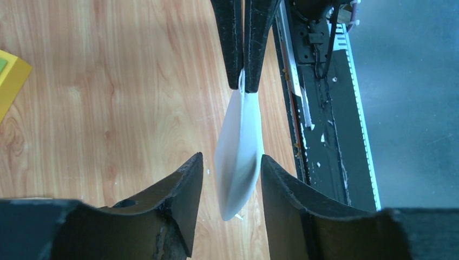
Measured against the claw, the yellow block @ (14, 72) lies left.
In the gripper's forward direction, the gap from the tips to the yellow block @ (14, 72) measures 13.5 centimeters.
